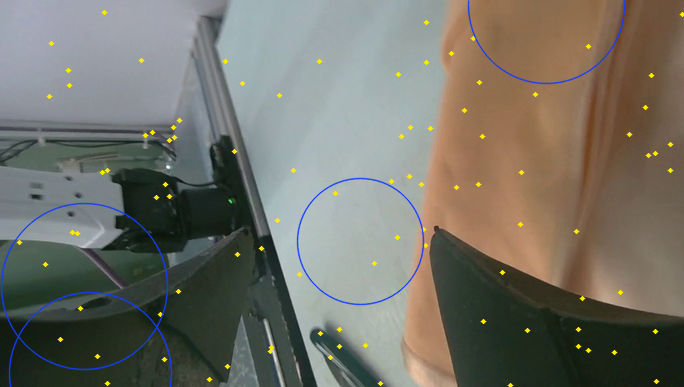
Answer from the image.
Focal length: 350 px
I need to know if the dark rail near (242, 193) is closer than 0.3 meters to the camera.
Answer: No.
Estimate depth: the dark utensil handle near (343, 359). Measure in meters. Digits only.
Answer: 0.283
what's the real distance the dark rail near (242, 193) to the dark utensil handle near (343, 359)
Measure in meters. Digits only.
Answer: 0.232
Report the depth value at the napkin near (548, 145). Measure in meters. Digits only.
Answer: 0.154
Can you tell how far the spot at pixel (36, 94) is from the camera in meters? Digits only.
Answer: 0.557
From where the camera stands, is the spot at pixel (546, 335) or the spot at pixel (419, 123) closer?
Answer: spot at pixel (546, 335)
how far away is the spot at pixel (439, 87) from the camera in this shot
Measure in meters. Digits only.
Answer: 0.199
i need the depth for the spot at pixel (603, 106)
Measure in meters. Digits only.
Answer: 0.137
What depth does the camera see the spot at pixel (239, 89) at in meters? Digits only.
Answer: 0.432
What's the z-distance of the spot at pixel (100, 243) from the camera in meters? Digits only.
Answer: 0.339
